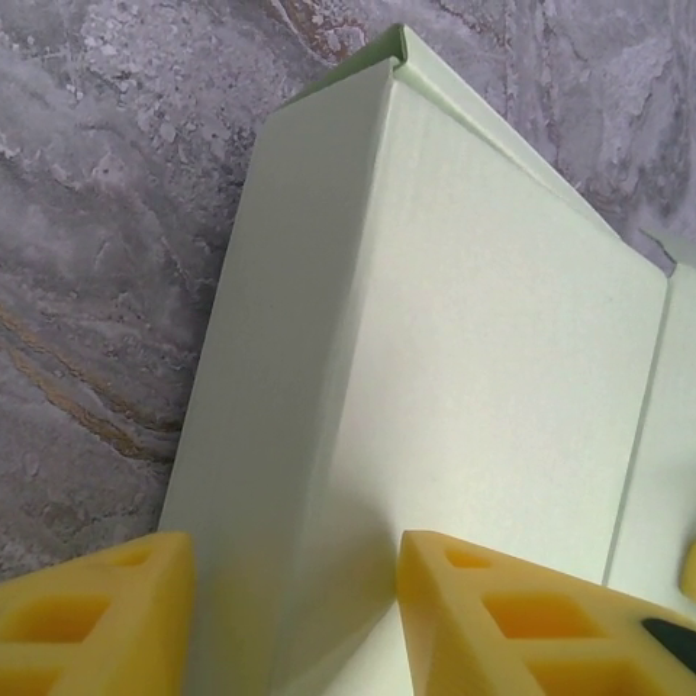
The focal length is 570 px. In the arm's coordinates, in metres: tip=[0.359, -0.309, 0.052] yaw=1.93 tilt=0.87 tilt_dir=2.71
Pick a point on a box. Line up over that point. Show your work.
Box: at (470, 334)
Going straight down, the gripper lands at: (296, 563)
Error right in the picture: about 0.030 m
Error up in the picture: about 0.039 m
Picture right, in the arm's axes = (cos(yaw), sin(yaw)) = (cos(1.93), sin(1.93)) = (-0.352, 0.936)
Picture up, in the arm's axes = (-sin(yaw), cos(yaw)) = (-0.936, -0.352)
Move = error right * picture right + error up * picture up = 0.030 * (-0.352, 0.936) + 0.039 * (-0.936, -0.352) = (-0.047, 0.014) m
Target = tip + move = (0.359, -0.309) + (-0.047, 0.014) = (0.312, -0.295) m
Distance to move = sqrt((-0.047)^2 + 0.014^2) = 0.049 m
Already lined up (within 0.02 m)? 0.049 >= 0.02, so no
